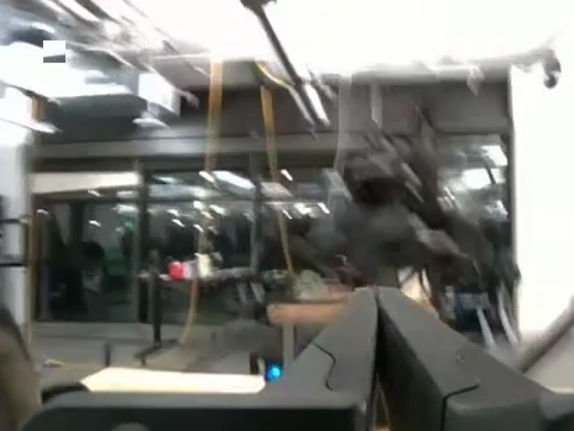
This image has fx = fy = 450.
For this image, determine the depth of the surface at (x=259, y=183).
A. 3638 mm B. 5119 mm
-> B
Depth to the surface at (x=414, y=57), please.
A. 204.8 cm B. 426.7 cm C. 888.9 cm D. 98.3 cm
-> B
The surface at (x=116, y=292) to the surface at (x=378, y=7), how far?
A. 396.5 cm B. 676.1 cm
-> A
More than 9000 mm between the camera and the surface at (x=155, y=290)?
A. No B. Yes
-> A
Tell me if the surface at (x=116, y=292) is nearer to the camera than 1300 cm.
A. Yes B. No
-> A
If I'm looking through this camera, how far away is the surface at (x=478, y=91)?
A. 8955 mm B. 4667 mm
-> B
